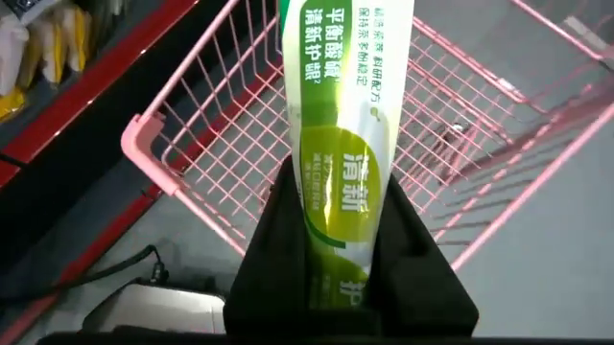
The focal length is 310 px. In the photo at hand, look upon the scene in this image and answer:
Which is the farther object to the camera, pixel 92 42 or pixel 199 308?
pixel 199 308

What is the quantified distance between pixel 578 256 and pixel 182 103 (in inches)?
52.97

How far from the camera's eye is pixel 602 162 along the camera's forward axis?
100.8 cm

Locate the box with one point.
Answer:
(342, 86)

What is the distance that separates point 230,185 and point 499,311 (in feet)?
3.077

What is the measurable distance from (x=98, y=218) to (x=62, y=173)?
25.9 centimetres

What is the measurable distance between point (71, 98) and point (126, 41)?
147 mm

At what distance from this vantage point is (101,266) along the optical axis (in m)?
1.042

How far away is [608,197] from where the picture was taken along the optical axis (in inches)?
39.26

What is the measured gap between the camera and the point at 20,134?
575 mm

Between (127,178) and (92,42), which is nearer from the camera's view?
(92,42)

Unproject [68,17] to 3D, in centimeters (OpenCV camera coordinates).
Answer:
(-38.4, -26.3, 52.3)

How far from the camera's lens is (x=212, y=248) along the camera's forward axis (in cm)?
104.9

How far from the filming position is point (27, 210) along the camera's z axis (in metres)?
0.747

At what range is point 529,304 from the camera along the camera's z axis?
97.7cm

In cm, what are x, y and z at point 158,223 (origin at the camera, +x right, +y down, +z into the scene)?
(-47.5, 16.1, 105.5)

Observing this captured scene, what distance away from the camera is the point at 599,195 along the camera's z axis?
999mm
